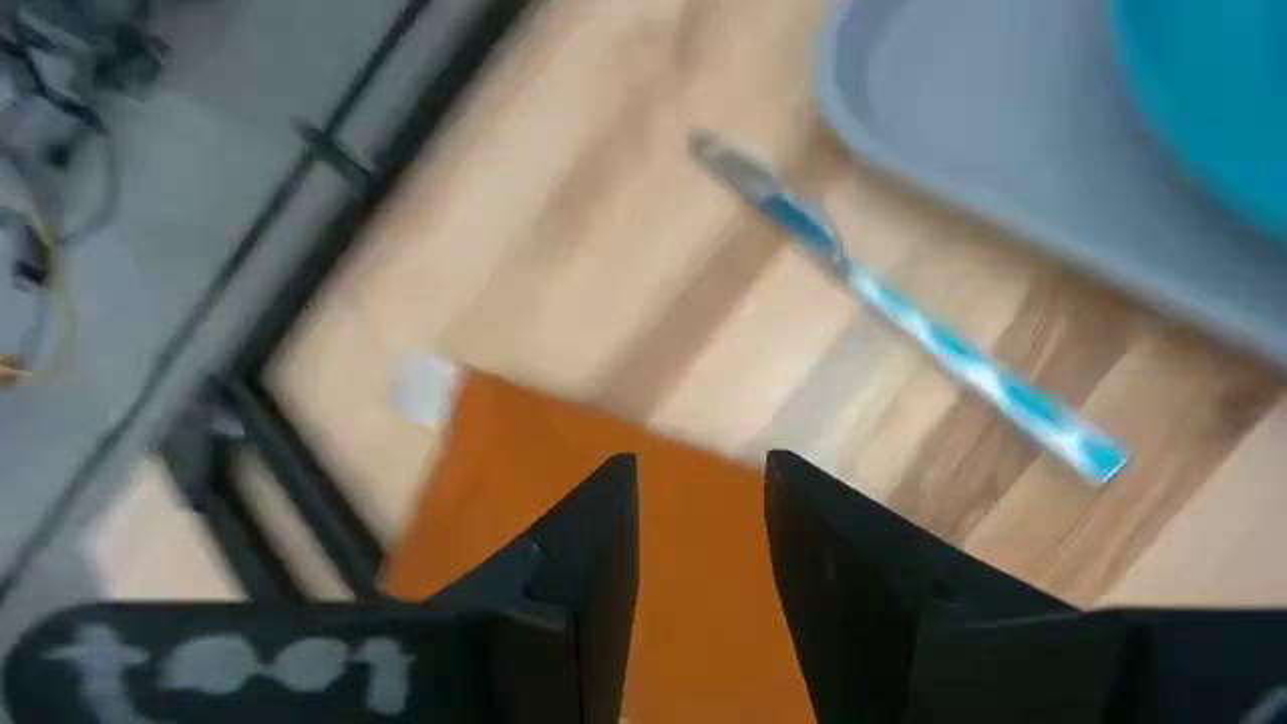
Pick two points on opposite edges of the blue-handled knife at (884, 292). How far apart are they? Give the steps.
Physical span: about 24.1 cm
Endpoints: (689, 140), (1117, 474)
Span in pixels = sqrt((1117 - 689)^2 + (474 - 140)^2) = 543 px
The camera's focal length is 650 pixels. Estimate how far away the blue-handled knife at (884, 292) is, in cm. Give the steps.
Depth = focal length * physical span / span in pixels = 650 * 24.1 / 543 = 28.8 cm
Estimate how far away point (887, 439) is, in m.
0.272
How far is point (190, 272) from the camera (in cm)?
195.1
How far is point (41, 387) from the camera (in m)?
2.121
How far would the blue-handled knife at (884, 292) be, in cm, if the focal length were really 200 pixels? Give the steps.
Depth = focal length * physical span / span in pixels = 200 * 24.1 / 543 = 8.9 cm
